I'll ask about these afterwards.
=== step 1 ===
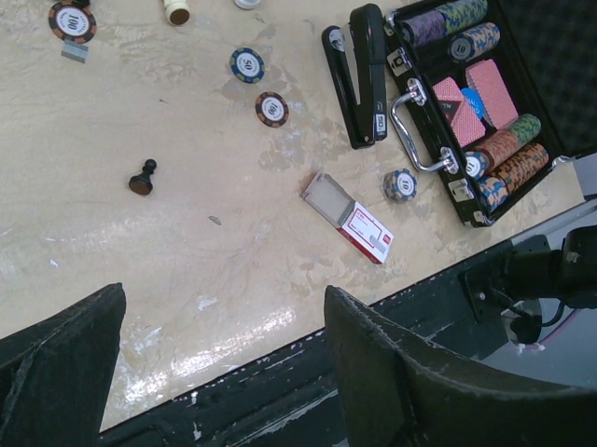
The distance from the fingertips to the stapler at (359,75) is 0.38 meters.
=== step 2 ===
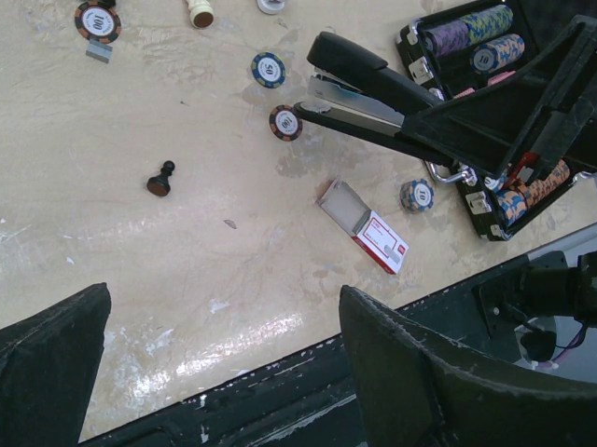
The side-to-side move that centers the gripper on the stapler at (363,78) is 0.10 meters to the right.
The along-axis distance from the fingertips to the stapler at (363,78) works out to 0.22 meters.
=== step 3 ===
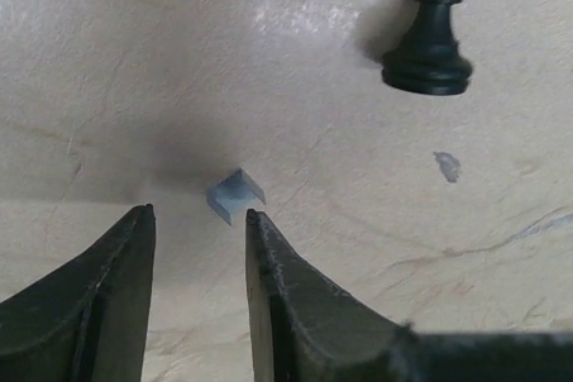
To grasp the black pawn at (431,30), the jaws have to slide right.
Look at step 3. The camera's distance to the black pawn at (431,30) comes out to 0.13 meters.
